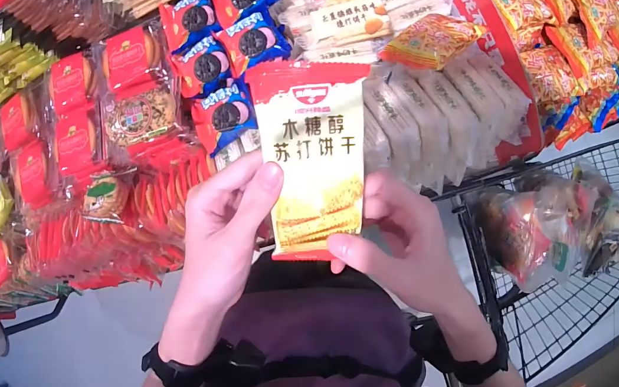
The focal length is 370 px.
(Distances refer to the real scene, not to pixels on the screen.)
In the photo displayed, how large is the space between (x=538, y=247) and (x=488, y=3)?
56.5 centimetres

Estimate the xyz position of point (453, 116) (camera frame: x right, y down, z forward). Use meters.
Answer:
(0.134, -0.070, 0.313)

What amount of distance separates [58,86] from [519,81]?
50.8 centimetres

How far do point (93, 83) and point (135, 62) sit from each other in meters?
0.06

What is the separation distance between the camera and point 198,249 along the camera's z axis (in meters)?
0.23

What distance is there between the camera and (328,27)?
356 millimetres

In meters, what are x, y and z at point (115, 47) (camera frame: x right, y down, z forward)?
(-0.213, -0.164, 0.340)

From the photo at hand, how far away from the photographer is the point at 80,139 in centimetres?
34.9

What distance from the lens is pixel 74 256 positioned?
351 millimetres

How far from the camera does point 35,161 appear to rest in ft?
1.14

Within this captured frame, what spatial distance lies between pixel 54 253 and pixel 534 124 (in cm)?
55.0

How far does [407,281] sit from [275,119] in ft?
0.46

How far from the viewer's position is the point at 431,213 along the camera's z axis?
245 mm

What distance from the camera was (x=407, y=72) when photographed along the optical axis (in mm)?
359

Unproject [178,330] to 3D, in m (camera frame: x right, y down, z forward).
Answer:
(-0.098, 0.106, 0.252)

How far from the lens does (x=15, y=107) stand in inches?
13.31

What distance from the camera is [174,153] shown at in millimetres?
379
